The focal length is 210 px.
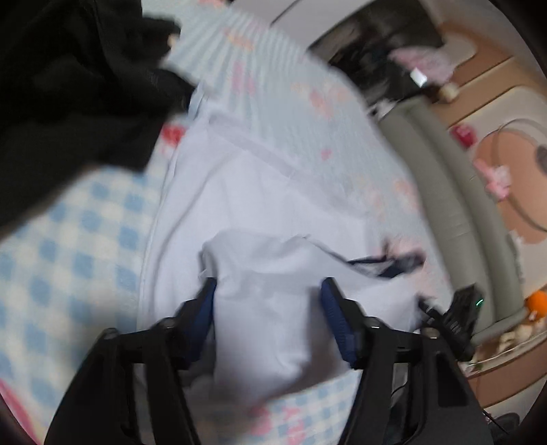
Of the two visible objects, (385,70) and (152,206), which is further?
(385,70)

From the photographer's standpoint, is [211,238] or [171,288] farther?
[211,238]

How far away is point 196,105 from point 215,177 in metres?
0.116

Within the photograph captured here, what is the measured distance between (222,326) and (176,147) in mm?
157

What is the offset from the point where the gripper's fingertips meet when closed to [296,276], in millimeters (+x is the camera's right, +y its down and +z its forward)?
(19, -1, 9)

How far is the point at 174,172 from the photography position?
16.1 cm

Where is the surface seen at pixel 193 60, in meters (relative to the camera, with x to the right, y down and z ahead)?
(-0.129, -0.287, 0.263)

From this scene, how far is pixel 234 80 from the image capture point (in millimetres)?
318

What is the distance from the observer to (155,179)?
14.7 cm

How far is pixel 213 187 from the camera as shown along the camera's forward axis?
181 millimetres

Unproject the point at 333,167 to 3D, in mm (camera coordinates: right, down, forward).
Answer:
(138, -124, 417)

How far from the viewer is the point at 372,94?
164.3 cm

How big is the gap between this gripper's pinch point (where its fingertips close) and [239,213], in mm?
79

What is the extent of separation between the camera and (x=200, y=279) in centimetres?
13.3

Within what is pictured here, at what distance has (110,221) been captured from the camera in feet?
0.351

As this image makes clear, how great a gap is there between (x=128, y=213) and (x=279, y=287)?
111 mm

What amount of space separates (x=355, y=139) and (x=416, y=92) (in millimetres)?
1122

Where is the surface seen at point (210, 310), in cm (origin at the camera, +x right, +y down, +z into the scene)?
(-3.0, 4.3, 10.0)

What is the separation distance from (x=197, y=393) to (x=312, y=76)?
36.69 inches

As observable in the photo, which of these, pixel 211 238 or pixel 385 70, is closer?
pixel 211 238

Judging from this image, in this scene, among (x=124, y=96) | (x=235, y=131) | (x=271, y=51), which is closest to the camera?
(x=124, y=96)

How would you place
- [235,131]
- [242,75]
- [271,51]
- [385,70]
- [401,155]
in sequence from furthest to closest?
[385,70], [401,155], [271,51], [242,75], [235,131]

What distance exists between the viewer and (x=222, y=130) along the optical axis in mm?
228

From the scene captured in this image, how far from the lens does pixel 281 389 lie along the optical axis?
90 millimetres

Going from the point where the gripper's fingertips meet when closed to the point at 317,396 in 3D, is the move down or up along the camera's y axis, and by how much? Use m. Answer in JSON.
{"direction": "down", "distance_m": 0.122}

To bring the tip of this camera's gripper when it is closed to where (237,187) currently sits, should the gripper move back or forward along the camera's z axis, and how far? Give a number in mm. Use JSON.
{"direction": "forward", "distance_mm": 71}

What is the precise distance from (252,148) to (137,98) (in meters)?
0.154
